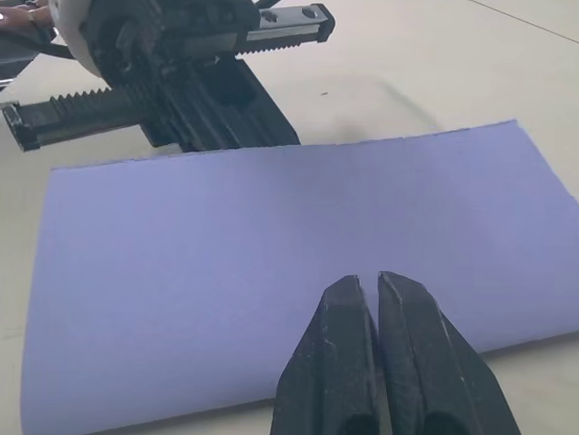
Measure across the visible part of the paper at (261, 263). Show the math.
Physical span ≈ 15.0 cm
Edges: (30, 309), (575, 203)
Span in pixels = √((575 - 30)² + (309 - 203)²) = 555 px
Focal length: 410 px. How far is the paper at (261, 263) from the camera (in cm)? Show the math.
Depth = focal length × physical span / span in pixels = 410 × 15.0 / 555 = 11.1 cm
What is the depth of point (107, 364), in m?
0.090
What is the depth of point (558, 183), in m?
0.128
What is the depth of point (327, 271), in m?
0.103
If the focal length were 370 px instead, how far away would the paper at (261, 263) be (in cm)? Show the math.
Depth = focal length × physical span / span in pixels = 370 × 15.0 / 555 = 10.0 cm
